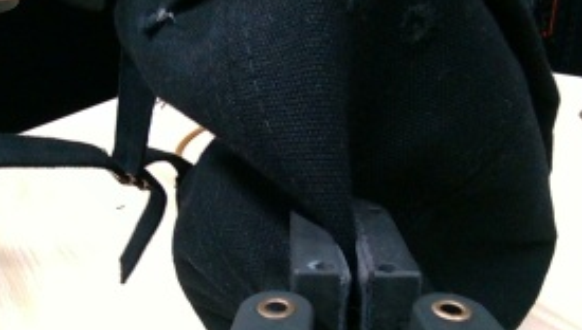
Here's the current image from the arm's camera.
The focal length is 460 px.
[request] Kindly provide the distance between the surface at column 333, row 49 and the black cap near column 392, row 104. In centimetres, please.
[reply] 2.8 cm
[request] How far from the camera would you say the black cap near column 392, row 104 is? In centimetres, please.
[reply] 10.8 cm
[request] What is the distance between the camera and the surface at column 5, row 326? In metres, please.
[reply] 0.296 m
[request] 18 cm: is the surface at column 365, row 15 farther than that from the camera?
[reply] Nope
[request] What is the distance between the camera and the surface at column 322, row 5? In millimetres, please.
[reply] 84 mm
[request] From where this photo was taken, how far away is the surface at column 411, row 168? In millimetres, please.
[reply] 118 mm
